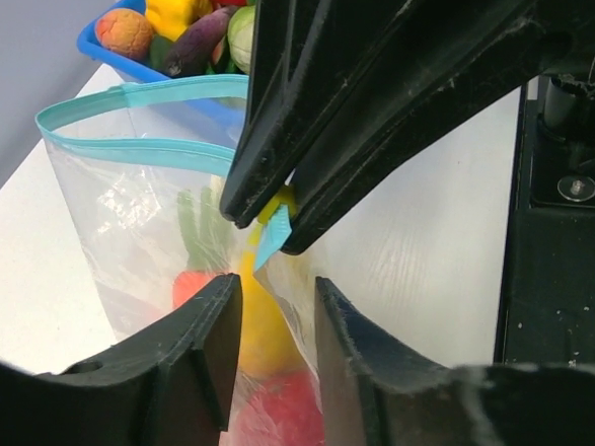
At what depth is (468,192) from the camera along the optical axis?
0.43m

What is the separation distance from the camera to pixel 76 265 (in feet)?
1.70

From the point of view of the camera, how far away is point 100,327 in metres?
0.45

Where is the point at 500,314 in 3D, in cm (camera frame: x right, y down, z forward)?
(16.3, 7.4, 35.3)

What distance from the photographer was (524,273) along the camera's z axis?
366mm

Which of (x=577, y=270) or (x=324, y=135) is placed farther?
(x=577, y=270)

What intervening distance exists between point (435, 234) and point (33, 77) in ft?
2.33

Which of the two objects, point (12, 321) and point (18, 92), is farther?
point (18, 92)

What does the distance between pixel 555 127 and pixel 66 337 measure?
53.2cm

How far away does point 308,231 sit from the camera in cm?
12.0

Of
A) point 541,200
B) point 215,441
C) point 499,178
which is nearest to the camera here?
point 215,441

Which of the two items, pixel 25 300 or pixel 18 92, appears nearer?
pixel 25 300

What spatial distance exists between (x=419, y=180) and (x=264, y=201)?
0.36 meters

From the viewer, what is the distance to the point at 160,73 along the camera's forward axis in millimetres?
503

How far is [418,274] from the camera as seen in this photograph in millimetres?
393

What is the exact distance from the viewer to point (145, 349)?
8.4 cm

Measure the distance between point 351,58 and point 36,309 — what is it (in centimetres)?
52.5

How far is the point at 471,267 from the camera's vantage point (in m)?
0.38

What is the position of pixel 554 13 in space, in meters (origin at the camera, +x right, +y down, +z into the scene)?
(0.049, -0.040, 0.084)

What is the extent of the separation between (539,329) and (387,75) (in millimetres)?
309

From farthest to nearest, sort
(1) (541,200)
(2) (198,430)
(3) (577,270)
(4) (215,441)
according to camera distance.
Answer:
(1) (541,200), (3) (577,270), (4) (215,441), (2) (198,430)

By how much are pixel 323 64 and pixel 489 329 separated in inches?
12.47

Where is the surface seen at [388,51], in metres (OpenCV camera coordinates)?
(0.021, -0.040, 0.104)
